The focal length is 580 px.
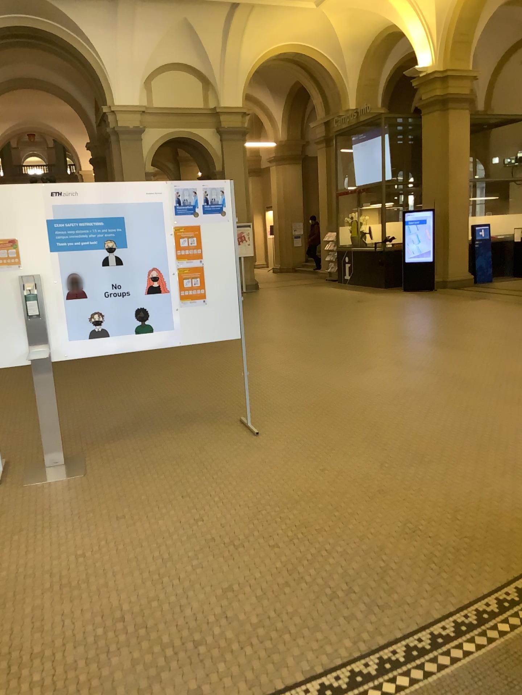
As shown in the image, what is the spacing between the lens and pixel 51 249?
3.89 metres

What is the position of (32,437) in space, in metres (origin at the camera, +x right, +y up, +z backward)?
(-1.68, -0.72, -4.28)

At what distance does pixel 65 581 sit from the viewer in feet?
8.67

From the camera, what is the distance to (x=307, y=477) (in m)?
3.60

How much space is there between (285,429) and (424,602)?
2186 millimetres

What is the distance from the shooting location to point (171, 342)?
4.25 metres

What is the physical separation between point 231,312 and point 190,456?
113cm

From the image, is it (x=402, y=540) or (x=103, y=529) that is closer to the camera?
(x=402, y=540)

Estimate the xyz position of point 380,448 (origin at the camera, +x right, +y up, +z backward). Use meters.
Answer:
(0.83, -0.75, -3.99)

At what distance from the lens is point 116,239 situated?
4.05 metres

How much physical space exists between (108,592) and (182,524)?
24.7 inches

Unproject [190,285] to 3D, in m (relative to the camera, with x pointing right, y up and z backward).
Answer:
(-0.52, 0.41, -4.29)

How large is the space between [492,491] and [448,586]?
38.7 inches

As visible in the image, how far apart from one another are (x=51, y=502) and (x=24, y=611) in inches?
41.5

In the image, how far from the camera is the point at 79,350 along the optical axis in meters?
4.00

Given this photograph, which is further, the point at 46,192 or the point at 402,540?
the point at 46,192

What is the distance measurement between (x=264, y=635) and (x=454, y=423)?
2651 mm

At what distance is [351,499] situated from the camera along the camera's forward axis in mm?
3283

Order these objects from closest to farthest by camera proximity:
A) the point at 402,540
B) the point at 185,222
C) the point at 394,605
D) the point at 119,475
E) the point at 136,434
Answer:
the point at 394,605 → the point at 402,540 → the point at 119,475 → the point at 185,222 → the point at 136,434

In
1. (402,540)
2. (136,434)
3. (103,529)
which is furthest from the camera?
(136,434)

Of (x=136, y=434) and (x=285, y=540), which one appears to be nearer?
(x=285, y=540)

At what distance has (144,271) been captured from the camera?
416 centimetres

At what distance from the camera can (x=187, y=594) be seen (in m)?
2.49
